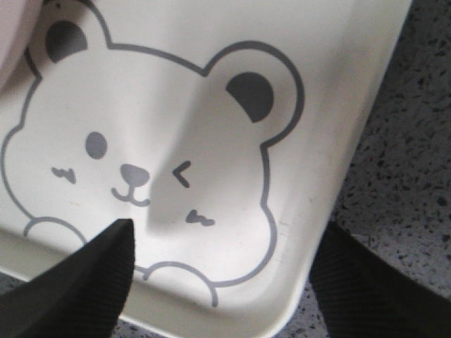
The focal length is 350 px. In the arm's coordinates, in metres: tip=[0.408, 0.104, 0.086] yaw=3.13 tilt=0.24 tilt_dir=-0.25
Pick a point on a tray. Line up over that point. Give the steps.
Tray: pixel (356, 92)
Spot straight below the gripper: (237, 218)
Error right in the image ≈ 0.037 m
Error up in the image ≈ 0.051 m
Image right, in the arm's axes = (cos(yaw), sin(yaw)) = (cos(3.13), sin(3.13)) = (-1.000, 0.012)
Image up, in the arm's axes = (-sin(yaw), cos(yaw)) = (-0.012, -1.000)
Move = error right × image right + error up × image up = 0.037 × (-1.000, 0.012) + 0.051 × (-0.012, -1.000) = (-0.038, -0.051) m
New position = tip + move = (0.408, 0.104) + (-0.038, -0.051) = (0.370, 0.053) m
Length of the move = √((-0.038)² + (-0.051)²) = 0.064 m
Already lined up (within 0.02 m)? 0.064 ≥ 0.02, so no
